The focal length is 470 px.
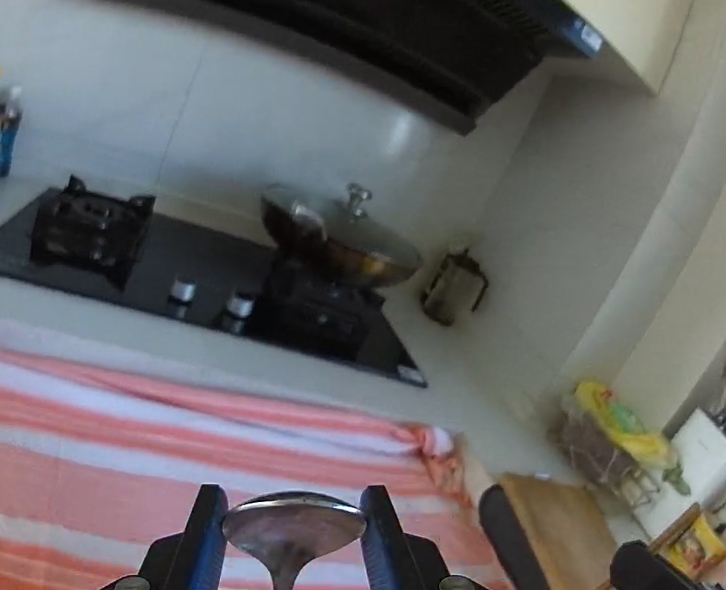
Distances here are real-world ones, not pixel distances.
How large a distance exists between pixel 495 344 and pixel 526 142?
53.5 centimetres

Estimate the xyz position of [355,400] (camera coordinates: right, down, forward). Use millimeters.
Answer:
(-9, 144, 635)

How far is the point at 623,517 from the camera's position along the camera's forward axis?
71.6 cm

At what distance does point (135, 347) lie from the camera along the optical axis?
0.501 meters

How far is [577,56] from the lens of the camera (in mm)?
749

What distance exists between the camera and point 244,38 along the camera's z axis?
881mm

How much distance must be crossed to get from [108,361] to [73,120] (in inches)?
26.31

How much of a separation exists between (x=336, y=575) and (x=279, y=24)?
92.2cm

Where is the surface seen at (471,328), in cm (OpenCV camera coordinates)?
(26.3, 7.5, 111.2)

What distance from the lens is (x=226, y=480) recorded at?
45.7 cm

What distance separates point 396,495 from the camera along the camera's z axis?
572 millimetres

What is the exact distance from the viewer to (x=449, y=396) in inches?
31.53

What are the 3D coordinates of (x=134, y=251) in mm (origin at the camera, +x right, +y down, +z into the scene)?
(-364, -82, 694)

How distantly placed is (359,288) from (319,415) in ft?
0.972

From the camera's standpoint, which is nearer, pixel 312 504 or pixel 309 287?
pixel 312 504

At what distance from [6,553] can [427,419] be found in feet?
1.909

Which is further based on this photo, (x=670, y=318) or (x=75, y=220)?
(x=670, y=318)

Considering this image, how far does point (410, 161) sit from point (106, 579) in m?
1.044

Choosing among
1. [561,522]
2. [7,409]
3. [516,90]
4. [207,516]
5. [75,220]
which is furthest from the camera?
[516,90]

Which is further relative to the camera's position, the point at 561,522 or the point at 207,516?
the point at 561,522

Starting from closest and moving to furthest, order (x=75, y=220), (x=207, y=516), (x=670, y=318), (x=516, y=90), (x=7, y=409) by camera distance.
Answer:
(x=207, y=516)
(x=7, y=409)
(x=75, y=220)
(x=670, y=318)
(x=516, y=90)

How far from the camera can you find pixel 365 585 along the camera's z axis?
41.5 centimetres

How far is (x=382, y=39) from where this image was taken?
0.842 metres
